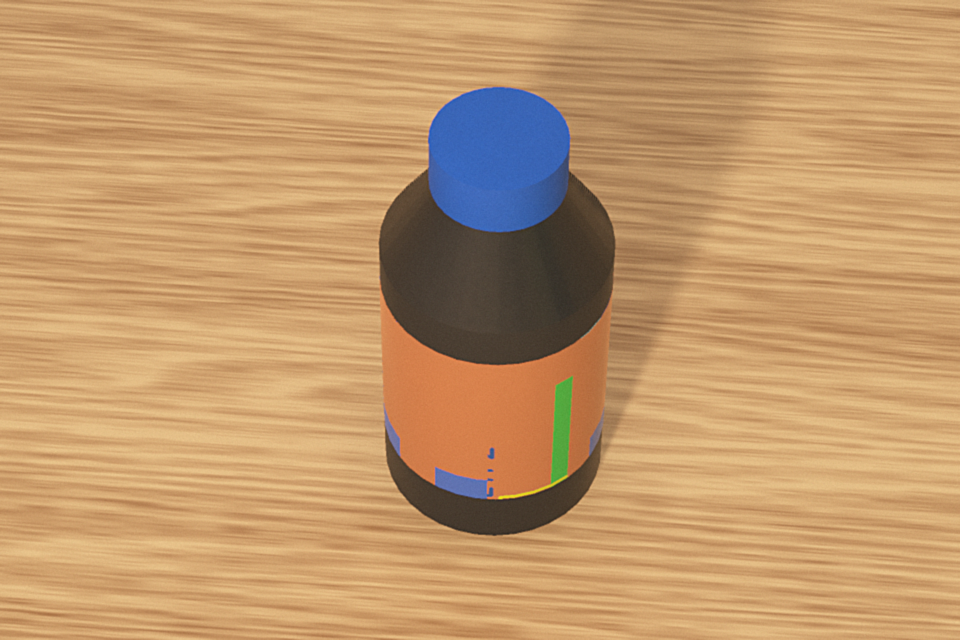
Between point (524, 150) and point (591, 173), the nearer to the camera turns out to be point (524, 150).
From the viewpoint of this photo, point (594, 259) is 576 millimeters away.
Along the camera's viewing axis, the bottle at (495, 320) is 568 millimeters out.
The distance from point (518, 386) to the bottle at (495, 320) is 22 millimeters.
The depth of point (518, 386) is 584 millimeters.
